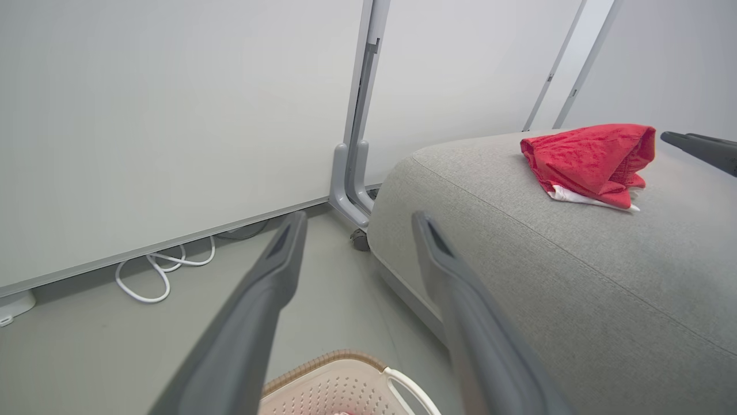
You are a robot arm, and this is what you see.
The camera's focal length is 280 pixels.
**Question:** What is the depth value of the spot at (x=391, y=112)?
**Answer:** About 82.6cm

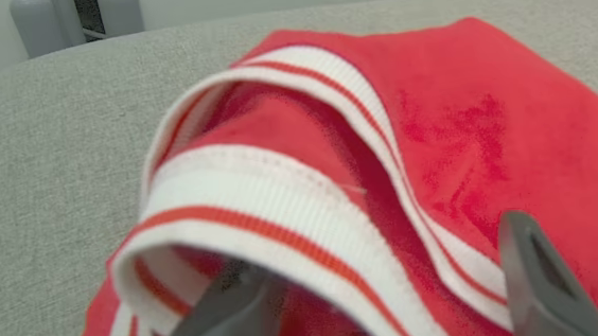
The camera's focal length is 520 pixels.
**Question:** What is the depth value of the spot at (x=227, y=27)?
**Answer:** About 35.3cm

